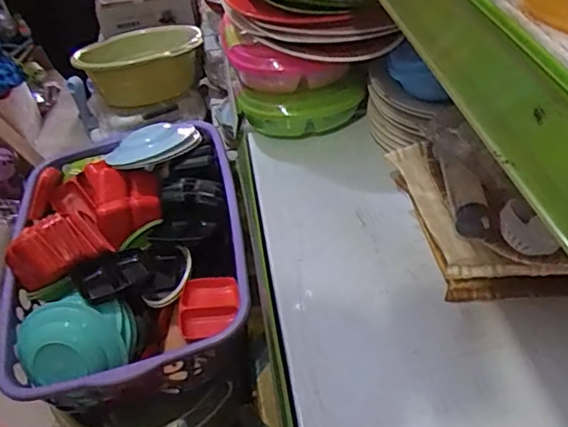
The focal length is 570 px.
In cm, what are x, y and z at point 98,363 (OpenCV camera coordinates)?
(-22.1, 17.9, 68.4)

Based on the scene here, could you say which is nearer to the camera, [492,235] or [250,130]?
[492,235]

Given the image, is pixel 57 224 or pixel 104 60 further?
pixel 104 60

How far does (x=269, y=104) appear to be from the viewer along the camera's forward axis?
2.336ft

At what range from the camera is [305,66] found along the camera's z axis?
0.67 m

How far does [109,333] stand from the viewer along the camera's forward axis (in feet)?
2.27

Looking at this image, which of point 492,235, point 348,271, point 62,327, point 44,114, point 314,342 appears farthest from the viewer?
point 44,114

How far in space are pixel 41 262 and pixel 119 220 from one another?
4.75 inches

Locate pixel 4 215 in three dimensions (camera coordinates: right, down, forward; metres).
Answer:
(-0.971, 0.006, 1.987)

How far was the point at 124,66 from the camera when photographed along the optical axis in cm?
106.5

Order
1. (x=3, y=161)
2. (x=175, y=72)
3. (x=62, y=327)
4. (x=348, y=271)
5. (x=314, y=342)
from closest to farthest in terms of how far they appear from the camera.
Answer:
1. (x=314, y=342)
2. (x=348, y=271)
3. (x=62, y=327)
4. (x=175, y=72)
5. (x=3, y=161)

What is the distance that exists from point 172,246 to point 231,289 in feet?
0.34

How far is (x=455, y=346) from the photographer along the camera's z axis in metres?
0.52

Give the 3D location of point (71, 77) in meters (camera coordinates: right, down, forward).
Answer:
(-0.455, -0.291, 1.226)

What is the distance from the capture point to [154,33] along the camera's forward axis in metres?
1.21

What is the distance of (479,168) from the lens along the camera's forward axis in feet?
1.65

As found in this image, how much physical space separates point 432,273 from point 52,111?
2.42 meters

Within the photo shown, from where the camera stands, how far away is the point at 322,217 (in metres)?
0.65

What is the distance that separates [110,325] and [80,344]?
3.9 cm

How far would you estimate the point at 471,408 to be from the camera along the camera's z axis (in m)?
0.48

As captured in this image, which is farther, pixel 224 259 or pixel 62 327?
pixel 224 259

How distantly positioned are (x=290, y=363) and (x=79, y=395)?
31.5cm

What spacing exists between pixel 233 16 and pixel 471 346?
0.46 meters
